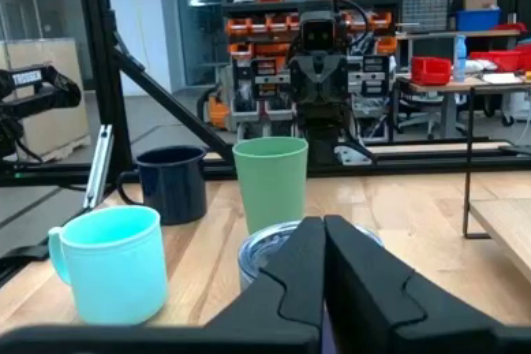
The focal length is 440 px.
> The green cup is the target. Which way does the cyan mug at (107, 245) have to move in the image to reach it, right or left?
right
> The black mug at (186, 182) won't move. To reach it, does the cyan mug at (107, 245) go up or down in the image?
up
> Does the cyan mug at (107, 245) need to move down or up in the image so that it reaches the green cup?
up
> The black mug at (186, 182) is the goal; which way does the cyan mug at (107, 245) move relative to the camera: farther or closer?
farther
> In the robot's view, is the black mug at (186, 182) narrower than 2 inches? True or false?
False.
